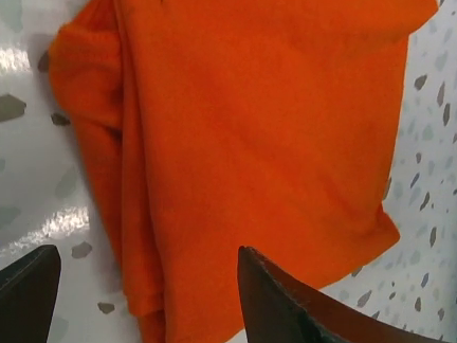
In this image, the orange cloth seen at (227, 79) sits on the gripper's right.
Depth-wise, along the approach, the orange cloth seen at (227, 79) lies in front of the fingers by 0.086 metres.
